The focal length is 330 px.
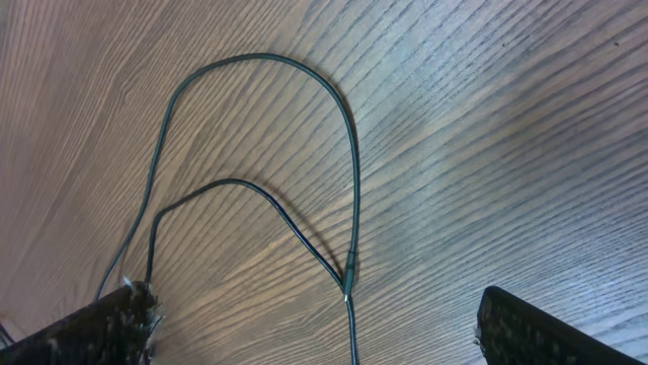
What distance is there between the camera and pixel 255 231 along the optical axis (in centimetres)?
30.1

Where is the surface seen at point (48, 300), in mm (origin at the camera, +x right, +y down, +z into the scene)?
(-426, 186, 508)

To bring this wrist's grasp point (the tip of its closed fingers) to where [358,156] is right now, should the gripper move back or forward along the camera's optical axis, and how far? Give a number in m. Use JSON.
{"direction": "forward", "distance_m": 0.147}

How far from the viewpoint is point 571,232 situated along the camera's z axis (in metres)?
0.201

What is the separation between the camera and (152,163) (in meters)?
0.331

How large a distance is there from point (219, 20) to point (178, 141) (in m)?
0.116

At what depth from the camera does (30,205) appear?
449 mm

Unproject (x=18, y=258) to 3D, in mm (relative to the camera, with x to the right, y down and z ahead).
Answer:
(-471, 119, 507)

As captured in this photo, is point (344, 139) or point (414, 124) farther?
point (344, 139)

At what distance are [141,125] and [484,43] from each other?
0.995ft

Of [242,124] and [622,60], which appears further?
[242,124]

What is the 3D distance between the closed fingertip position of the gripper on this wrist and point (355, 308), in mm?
202

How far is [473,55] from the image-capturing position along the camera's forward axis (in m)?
0.196

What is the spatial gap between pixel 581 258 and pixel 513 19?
15.0 centimetres

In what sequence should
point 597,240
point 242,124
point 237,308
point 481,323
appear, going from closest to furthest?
point 481,323 < point 597,240 < point 242,124 < point 237,308

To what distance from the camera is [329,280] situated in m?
0.283

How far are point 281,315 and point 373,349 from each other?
3.57 inches

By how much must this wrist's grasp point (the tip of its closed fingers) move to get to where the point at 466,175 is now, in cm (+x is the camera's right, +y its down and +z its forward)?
(9.6, -3.8, 12.1)

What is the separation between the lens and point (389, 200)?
0.793ft

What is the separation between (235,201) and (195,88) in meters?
0.104

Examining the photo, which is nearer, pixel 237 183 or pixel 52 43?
pixel 237 183

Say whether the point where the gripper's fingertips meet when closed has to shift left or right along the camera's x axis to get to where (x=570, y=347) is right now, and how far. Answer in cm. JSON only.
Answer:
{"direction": "right", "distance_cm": 4.9}

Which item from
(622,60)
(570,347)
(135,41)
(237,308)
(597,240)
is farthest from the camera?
(237,308)

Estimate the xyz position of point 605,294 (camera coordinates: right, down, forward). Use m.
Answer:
(0.178, 0.071, 0.203)

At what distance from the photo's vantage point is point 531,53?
0.184 meters

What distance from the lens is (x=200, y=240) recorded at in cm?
33.3

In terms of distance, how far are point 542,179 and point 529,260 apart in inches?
2.17
